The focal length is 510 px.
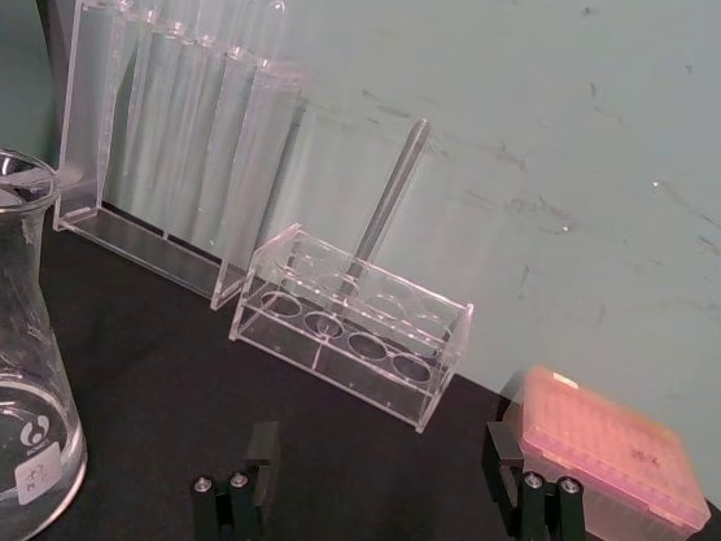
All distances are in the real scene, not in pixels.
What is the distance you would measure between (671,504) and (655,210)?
18.9 centimetres

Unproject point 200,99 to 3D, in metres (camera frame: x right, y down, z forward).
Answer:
(-0.129, -0.138, 0.410)

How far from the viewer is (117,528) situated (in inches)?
9.29

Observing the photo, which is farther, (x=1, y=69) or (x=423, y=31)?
(x=1, y=69)

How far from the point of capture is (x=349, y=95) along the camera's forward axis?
38.3 cm

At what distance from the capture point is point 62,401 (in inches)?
8.36

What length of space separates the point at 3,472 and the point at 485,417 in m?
0.309

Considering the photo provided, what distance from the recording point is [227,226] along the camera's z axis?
45.2cm

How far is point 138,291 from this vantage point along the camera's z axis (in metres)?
0.380

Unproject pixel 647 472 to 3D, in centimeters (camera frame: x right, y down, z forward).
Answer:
(18.3, 12.9, 32.2)

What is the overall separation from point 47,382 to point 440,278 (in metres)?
0.285

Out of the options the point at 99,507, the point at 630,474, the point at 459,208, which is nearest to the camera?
the point at 99,507

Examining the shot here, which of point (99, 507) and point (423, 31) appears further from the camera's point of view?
point (423, 31)

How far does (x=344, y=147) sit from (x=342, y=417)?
20.2cm

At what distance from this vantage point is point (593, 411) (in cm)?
35.7

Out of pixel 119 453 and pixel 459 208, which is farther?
pixel 459 208

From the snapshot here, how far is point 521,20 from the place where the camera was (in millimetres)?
332

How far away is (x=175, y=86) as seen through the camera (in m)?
0.411

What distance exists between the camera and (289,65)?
0.387 meters

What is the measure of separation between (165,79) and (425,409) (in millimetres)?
328

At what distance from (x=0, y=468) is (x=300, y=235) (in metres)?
0.262

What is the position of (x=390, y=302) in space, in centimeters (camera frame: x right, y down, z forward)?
(2.5, 2.7, 41.9)

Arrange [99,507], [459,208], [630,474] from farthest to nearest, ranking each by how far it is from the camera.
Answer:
[459,208] > [630,474] > [99,507]
